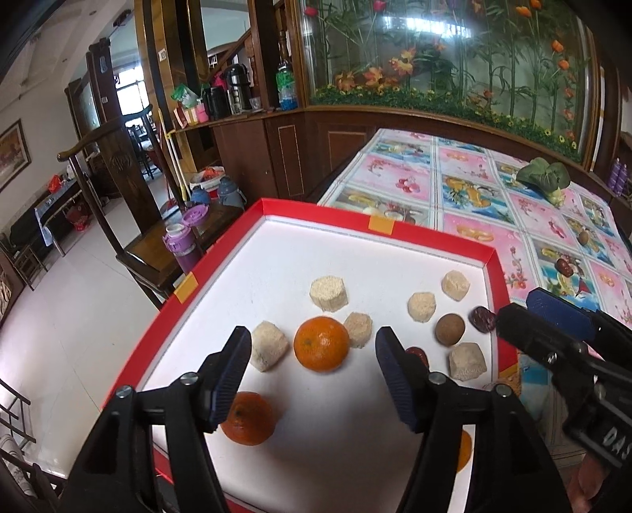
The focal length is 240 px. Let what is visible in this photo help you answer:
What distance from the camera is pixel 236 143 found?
1.307m

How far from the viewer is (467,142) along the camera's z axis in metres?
0.923

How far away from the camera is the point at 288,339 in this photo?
16.6 cm

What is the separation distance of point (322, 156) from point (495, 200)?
1.209 meters

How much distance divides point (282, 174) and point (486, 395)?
59.17 inches

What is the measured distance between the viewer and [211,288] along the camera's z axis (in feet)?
0.658

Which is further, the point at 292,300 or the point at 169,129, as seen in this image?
the point at 169,129

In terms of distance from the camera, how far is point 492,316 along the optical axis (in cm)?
15.2

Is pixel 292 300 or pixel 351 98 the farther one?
pixel 351 98

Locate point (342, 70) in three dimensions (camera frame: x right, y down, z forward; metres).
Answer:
(0.156, -1.053, 0.984)

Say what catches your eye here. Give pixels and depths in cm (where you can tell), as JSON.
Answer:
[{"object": "small brown fruit", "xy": [584, 238]}, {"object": "red-rimmed white tray", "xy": [314, 210], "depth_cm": 24.2}, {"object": "orange", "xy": [321, 343], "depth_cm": 13.2}, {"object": "brown round fruit", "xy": [449, 329], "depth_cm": 14.5}, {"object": "dark red date", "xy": [482, 319], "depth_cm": 15.6}, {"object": "wooden chair", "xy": [158, 253], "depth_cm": 69.5}]

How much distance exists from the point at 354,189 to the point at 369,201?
34mm

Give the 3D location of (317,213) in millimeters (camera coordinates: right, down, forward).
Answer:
(4, -55, 243)

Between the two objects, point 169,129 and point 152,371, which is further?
point 169,129

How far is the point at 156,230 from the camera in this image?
2.629 feet

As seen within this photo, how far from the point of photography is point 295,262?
22.0 centimetres

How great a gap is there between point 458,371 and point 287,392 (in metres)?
0.109

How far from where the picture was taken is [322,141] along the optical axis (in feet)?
4.171
